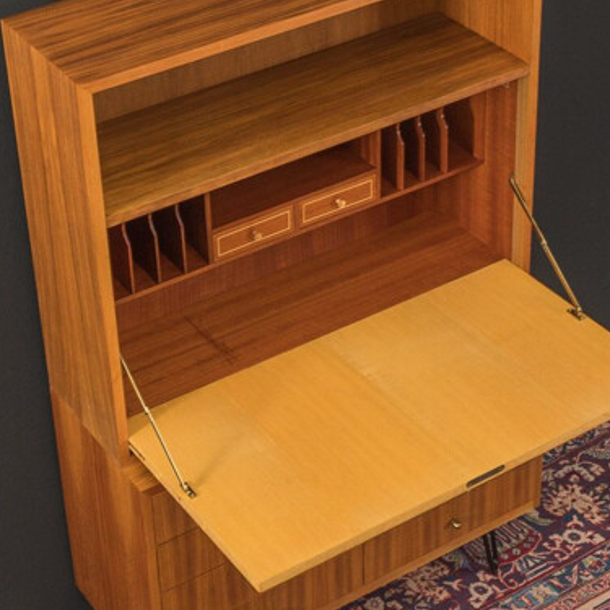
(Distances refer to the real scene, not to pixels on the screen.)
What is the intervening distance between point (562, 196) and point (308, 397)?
1.19 meters

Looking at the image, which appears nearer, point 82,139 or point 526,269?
point 82,139

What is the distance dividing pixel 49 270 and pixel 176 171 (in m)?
0.36

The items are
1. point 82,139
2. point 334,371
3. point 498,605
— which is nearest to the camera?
point 82,139

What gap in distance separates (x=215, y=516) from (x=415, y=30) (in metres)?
1.21

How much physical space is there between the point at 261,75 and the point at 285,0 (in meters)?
0.37

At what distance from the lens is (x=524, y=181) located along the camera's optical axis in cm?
344

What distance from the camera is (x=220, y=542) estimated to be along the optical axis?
283 centimetres

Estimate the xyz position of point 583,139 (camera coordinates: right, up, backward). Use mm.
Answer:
(719, 428, -3977)

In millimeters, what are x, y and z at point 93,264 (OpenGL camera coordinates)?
(-397, 76, -2883)

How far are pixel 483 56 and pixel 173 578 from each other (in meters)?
1.31

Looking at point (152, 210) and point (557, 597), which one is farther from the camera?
point (557, 597)

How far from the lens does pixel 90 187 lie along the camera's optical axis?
277 centimetres

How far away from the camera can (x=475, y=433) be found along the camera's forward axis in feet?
10.1

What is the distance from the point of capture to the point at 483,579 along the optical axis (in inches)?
157

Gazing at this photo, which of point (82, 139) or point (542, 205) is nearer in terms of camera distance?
point (82, 139)

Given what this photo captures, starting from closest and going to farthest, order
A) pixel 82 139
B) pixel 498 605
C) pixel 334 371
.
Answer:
pixel 82 139
pixel 334 371
pixel 498 605

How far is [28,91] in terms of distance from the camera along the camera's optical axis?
2862 mm

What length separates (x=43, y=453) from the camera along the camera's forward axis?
3.46 m

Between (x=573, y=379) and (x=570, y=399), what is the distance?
2.5 inches

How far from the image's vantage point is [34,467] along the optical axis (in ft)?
11.4

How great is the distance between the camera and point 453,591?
3.95 m

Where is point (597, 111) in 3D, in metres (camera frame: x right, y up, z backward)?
(0.75, 0.50, -3.96)
